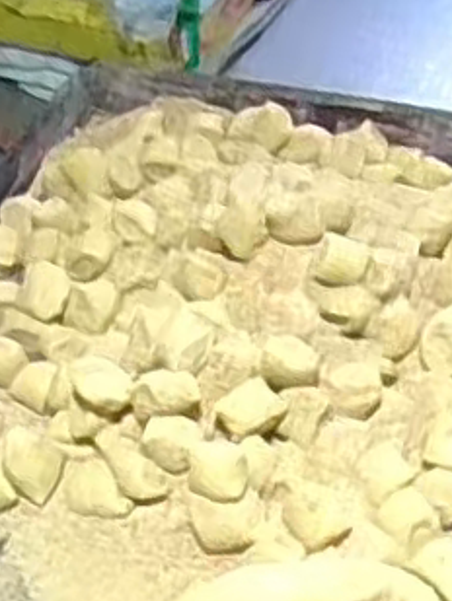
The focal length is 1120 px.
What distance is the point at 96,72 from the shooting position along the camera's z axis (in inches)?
39.75

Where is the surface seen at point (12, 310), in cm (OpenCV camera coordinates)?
(-15.5, 0.7, 81.2)

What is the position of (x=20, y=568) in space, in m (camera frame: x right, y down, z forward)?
(-0.124, 0.162, 0.667)

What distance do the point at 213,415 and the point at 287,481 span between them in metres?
0.06

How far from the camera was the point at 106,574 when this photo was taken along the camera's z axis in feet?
2.14

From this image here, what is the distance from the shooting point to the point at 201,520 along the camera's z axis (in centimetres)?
64.6

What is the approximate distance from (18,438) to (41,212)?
24.6 cm

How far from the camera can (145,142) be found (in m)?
0.93

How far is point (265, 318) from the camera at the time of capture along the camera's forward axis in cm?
70.8

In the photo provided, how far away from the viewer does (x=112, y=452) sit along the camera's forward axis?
26.89 inches

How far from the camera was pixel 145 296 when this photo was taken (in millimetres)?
783

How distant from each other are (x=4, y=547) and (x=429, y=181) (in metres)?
0.44

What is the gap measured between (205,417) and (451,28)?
2.419ft

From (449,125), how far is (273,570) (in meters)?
0.44

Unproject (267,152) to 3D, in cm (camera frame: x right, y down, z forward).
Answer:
(3.4, -11.9, 90.9)

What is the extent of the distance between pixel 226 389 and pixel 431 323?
0.455 feet

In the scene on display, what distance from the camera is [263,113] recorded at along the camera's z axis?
0.90 meters

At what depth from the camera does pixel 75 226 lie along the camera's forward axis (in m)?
0.88
